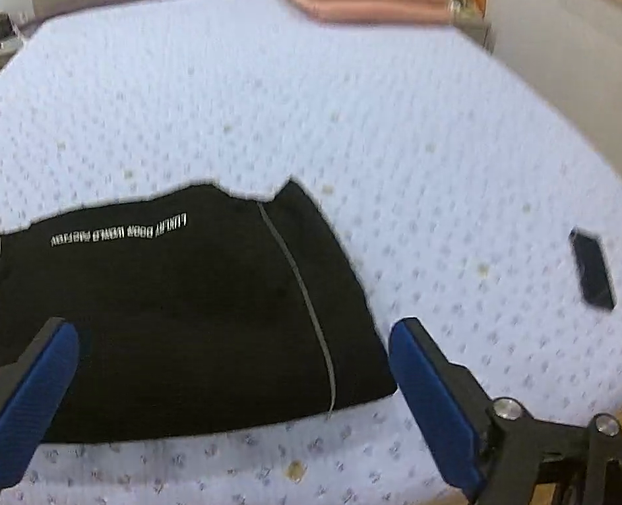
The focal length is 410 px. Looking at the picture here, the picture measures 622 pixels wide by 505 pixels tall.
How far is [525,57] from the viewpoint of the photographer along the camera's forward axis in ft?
5.413

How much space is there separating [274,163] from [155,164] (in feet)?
0.672

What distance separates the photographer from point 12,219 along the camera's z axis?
1.604ft

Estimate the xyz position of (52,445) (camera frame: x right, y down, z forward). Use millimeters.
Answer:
(-235, 196, 295)

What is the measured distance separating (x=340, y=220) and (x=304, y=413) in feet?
1.043

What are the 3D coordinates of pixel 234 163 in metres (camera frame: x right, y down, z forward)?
(-0.128, -0.150, 0.660)

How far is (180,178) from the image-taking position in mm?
611

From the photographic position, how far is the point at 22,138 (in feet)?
2.092

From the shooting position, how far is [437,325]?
478mm

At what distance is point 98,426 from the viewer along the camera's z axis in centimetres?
30.7

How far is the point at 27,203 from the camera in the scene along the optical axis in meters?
0.517

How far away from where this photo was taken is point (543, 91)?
161.0cm
